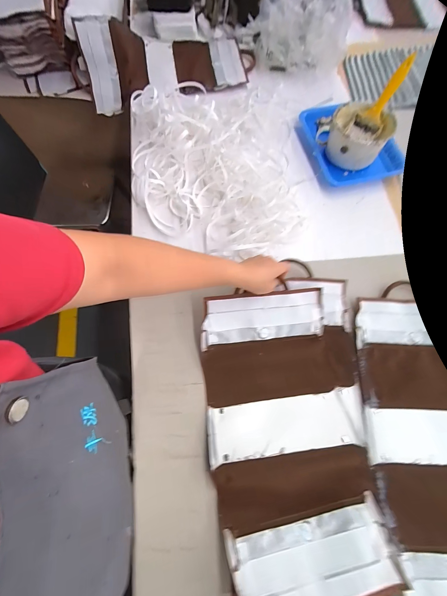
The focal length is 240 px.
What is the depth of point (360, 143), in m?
0.567
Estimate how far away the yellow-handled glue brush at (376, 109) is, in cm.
55.4
